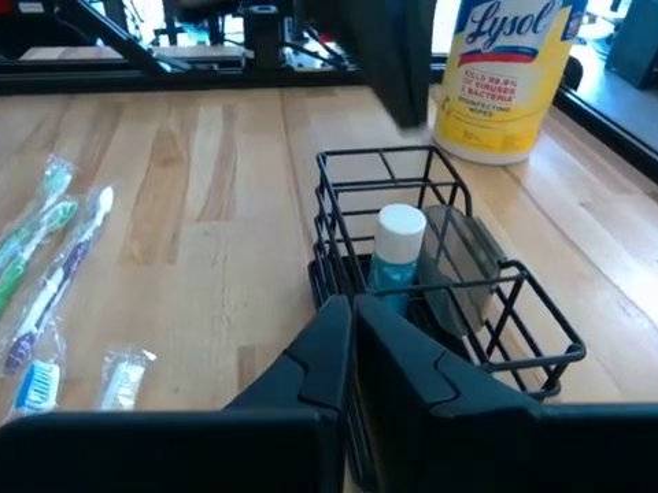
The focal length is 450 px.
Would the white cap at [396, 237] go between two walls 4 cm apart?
yes
